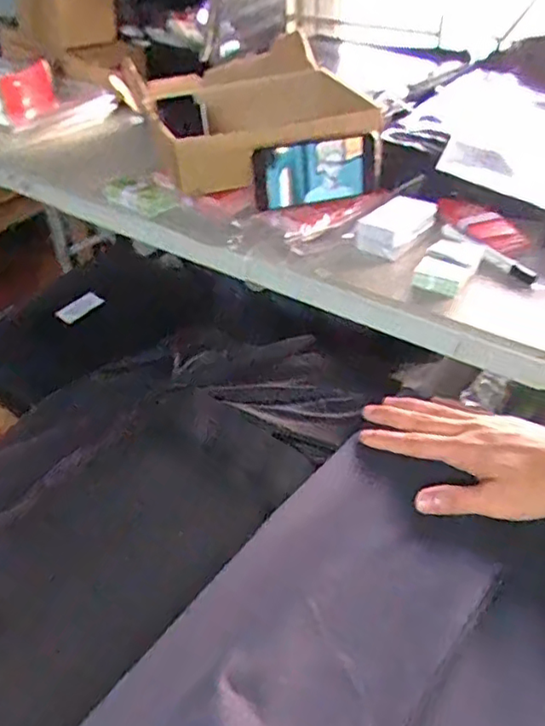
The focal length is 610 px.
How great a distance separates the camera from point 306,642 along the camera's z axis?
0.407m

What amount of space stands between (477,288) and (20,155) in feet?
2.511

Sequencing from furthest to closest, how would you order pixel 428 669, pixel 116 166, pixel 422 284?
pixel 116 166
pixel 422 284
pixel 428 669

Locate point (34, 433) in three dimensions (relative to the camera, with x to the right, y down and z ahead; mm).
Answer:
(-213, 63, 548)

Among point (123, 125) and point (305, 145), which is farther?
point (123, 125)

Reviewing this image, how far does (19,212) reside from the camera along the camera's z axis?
153.7cm

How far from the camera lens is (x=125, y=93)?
1.034 meters

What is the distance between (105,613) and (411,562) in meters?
0.224

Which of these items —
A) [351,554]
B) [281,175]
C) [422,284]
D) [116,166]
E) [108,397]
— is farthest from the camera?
[116,166]

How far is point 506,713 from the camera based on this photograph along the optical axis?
0.367 m

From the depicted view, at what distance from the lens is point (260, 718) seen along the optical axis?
1.197 feet

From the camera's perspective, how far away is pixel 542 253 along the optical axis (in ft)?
2.404

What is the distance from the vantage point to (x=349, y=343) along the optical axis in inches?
40.98

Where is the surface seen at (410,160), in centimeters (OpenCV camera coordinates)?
(18.8, -27.5, 82.7)

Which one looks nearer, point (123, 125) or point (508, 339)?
point (508, 339)

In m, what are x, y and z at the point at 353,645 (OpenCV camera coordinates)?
(0.054, 0.188, 0.402)

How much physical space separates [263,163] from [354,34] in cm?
82.2

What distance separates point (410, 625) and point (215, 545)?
0.509 feet

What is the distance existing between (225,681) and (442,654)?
0.460 feet

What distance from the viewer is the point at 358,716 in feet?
1.210

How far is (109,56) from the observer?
3.837ft

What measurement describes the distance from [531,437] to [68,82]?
112.3 cm

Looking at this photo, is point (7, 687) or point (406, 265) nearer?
point (7, 687)
